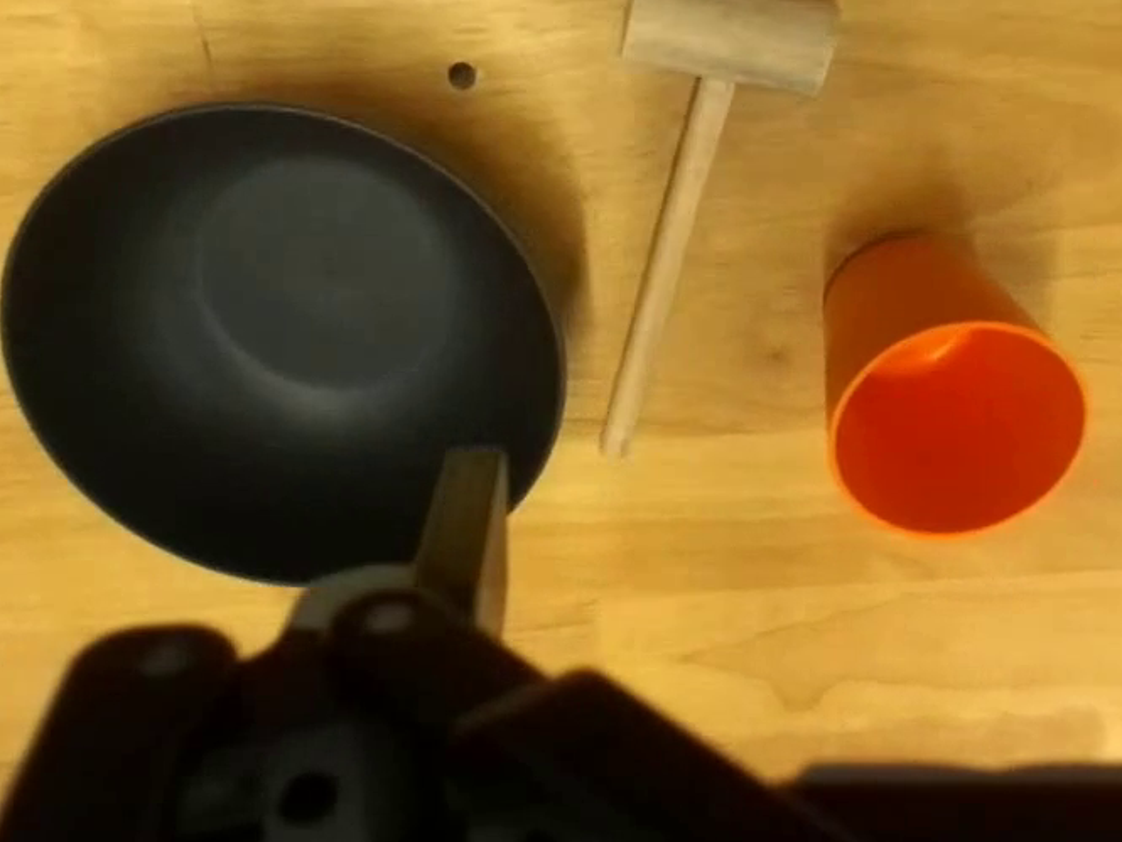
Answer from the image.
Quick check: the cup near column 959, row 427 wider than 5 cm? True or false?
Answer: true
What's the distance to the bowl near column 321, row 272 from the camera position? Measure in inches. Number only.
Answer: 17.3
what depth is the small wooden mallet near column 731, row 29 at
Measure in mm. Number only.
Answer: 374
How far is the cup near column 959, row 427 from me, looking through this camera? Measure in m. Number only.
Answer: 0.426
